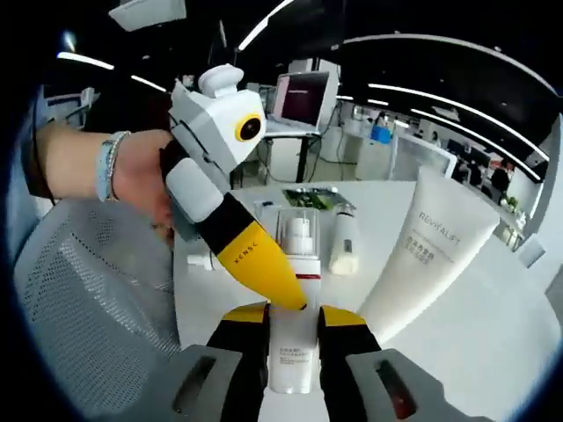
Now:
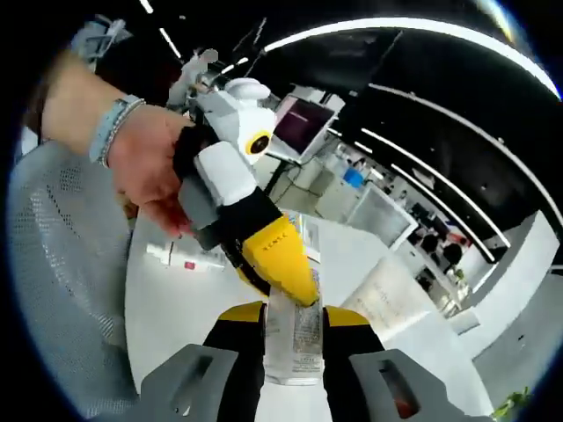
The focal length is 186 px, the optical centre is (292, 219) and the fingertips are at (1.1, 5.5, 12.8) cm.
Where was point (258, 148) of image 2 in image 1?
[250, 133]
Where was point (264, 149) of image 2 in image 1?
[258, 132]
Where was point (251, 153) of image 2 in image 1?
[243, 140]
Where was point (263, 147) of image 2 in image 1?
[256, 130]
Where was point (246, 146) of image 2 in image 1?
[235, 133]
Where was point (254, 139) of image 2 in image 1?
[242, 124]
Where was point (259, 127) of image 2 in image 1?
[244, 111]
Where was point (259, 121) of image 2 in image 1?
[242, 106]
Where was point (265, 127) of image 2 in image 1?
[250, 109]
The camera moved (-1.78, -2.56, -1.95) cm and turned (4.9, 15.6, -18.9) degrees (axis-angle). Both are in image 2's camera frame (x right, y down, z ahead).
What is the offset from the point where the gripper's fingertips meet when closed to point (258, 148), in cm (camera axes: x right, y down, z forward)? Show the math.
Match in image 1: (250, 133)
Lens distortion: too large to triangulate
Depth ≈ 16.0 cm
Right of the camera ≈ -3.2 cm
Down from the camera ≈ -6.6 cm
From the fingertips = (right, down, depth) − fingertips = (-3.2, -6.6, 16.0) − (1.1, 5.5, 12.8) = (-4.3, -12.1, 3.2) cm
Between the fingers? no
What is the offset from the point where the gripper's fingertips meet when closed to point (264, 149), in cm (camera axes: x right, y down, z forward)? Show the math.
Match in image 1: (258, 132)
Lens distortion: too large to triangulate
Depth ≈ 16.7 cm
Right of the camera ≈ -2.7 cm
Down from the camera ≈ -6.8 cm
From the fingertips = (right, down, depth) − fingertips = (-2.7, -6.8, 16.7) − (1.1, 5.5, 12.8) = (-3.8, -12.3, 3.9) cm
Between the fingers? no
